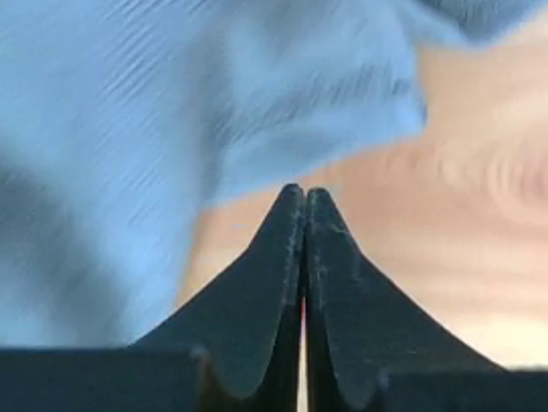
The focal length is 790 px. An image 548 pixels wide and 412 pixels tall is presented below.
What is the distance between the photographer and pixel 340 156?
0.206m

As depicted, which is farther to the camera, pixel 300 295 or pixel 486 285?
pixel 486 285

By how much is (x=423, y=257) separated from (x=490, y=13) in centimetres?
7.6

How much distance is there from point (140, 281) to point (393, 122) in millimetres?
72

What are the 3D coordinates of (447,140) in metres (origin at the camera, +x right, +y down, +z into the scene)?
(0.045, -0.017, 0.202)

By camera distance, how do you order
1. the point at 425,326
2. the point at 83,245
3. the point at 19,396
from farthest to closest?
1. the point at 83,245
2. the point at 425,326
3. the point at 19,396

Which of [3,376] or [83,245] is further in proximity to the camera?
[83,245]

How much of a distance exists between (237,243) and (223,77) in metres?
0.060

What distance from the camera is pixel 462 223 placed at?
0.217 metres

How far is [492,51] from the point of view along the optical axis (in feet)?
0.612

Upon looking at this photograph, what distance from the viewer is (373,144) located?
20.3 cm

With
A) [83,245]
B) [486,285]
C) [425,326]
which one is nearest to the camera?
[425,326]

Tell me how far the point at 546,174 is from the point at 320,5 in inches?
3.21

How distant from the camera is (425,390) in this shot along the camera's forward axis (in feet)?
0.111

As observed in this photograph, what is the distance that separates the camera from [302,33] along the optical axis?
0.570 feet

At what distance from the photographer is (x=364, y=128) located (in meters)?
0.198

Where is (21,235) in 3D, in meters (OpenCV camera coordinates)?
(-0.056, 0.006, 0.180)

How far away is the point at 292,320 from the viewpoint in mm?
92

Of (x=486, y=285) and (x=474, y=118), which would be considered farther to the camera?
(x=486, y=285)

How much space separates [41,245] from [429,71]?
10.0cm

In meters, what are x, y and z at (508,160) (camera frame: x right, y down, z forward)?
(0.061, -0.012, 0.204)

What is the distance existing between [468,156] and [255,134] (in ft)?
0.183

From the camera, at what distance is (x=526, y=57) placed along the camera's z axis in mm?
186
